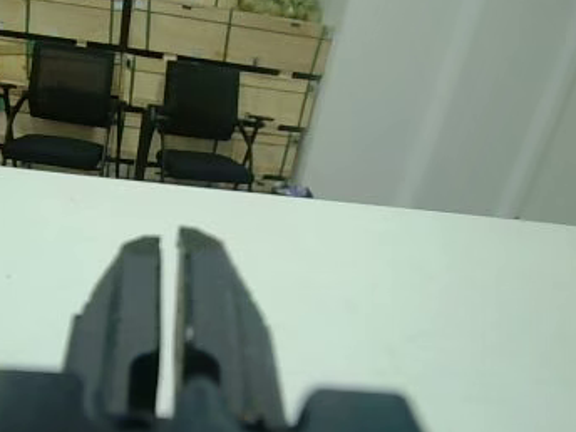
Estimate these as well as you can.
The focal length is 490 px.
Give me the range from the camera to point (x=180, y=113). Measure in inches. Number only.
90.7
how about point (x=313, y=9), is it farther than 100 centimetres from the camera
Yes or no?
Yes.
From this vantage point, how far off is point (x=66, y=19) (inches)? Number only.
95.3
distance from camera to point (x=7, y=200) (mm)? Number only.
468
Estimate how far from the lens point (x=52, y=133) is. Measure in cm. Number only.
230.7
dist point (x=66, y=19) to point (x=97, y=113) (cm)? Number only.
56.9
